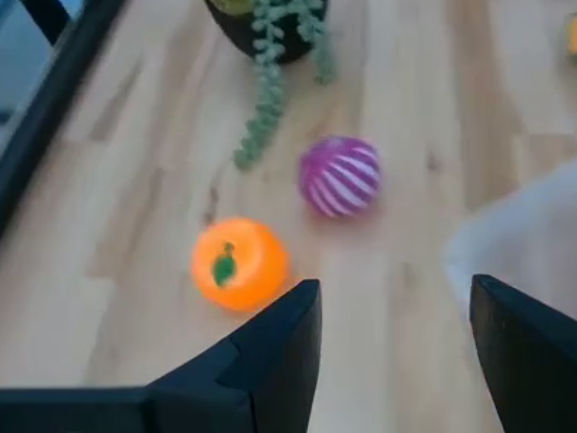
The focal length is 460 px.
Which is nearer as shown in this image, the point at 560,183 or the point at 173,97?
the point at 560,183

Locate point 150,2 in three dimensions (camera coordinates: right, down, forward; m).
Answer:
(-0.138, -0.217, 0.487)

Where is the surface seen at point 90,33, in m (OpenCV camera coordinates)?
(-0.181, -0.170, 0.454)

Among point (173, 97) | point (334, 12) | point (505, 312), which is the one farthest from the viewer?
point (334, 12)

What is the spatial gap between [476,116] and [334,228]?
14.2 centimetres

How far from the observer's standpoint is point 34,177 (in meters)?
0.381

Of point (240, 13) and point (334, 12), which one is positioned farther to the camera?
point (334, 12)

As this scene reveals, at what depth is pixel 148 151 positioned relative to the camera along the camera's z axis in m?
0.374

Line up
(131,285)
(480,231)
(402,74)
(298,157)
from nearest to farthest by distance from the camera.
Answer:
(480,231), (131,285), (298,157), (402,74)

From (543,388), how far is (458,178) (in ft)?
0.849

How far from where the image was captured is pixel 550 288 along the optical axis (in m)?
0.255

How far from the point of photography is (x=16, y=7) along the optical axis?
236.9 centimetres

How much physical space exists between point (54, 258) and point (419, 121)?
0.275 meters

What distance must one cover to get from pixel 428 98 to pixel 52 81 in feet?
1.035

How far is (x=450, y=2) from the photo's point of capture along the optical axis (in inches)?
16.13

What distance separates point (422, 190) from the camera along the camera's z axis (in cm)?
30.9

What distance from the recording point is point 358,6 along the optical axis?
16.86 inches

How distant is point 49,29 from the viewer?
0.519m

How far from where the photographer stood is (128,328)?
29.6 cm

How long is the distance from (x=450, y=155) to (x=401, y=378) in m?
0.160

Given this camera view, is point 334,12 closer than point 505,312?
No

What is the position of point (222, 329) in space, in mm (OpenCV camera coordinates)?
(-38, 68, 284)

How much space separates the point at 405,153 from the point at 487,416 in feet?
0.596
